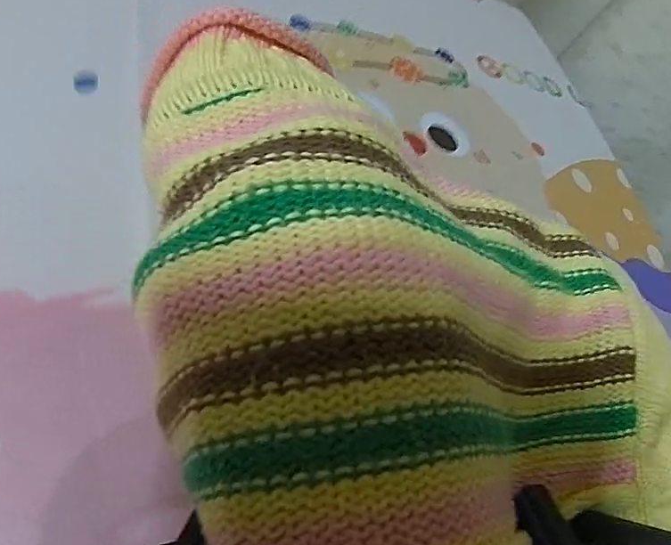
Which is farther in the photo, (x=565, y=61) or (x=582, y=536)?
(x=565, y=61)

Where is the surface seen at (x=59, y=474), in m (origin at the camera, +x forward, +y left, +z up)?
(0.135, 0.080, -0.054)

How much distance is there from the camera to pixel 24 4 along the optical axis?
0.704 feet

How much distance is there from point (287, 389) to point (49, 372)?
0.107 m

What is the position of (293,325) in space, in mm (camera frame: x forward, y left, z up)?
(80, 6, -8)

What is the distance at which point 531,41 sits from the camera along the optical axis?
1.329 feet

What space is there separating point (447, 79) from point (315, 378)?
0.278 meters

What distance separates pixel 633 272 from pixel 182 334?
299 millimetres

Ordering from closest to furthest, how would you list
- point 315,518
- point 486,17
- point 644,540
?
point 315,518 → point 644,540 → point 486,17

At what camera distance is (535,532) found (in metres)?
0.087

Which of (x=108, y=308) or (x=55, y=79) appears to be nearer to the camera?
(x=108, y=308)

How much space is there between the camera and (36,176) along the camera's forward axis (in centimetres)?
17.7

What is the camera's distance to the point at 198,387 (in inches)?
3.16

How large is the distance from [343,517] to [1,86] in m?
0.215

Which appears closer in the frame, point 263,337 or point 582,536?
point 263,337

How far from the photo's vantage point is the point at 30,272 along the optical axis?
0.160 meters

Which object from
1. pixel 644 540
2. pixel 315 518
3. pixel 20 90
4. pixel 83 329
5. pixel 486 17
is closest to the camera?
pixel 315 518

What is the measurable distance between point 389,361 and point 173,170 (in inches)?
2.05

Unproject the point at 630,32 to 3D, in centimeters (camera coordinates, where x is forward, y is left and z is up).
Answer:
(37.4, -23.4, 20.7)

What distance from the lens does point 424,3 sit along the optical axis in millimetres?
357

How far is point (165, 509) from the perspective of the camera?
14.3cm

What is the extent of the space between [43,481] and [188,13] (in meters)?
0.224

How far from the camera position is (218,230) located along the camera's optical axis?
0.085 metres
